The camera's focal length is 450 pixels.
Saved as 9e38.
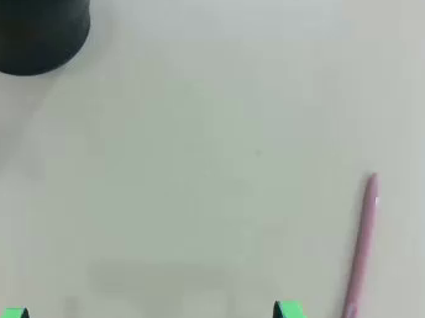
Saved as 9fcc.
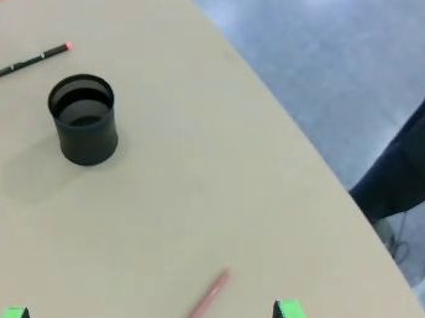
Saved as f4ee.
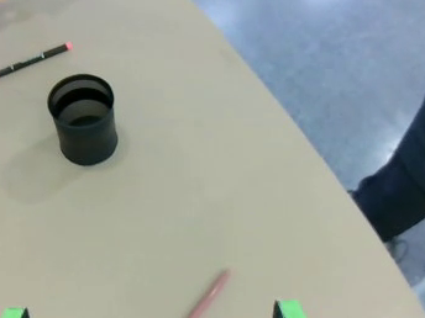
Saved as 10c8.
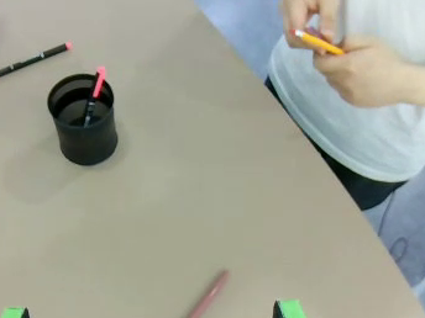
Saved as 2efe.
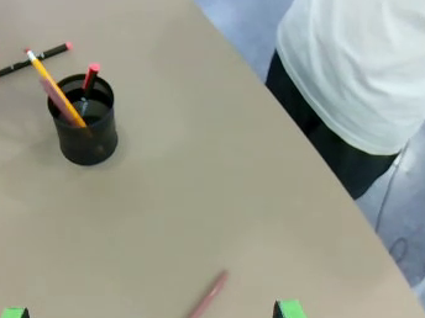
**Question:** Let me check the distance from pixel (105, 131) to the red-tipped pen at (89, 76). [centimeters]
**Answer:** Roughly 7.2 cm.

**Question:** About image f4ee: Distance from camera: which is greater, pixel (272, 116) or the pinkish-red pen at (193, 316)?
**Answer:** Pixel (272, 116).

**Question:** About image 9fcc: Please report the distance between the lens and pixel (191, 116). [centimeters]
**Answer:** Roughly 65.4 cm.

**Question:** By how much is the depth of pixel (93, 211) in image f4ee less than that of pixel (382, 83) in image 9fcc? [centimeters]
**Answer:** 150.0 cm.

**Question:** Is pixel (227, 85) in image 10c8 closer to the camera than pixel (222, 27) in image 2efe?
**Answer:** Yep.

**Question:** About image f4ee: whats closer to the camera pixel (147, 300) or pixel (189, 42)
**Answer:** Pixel (147, 300).

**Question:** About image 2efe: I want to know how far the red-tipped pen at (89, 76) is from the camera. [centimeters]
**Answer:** Roughly 53.8 cm.

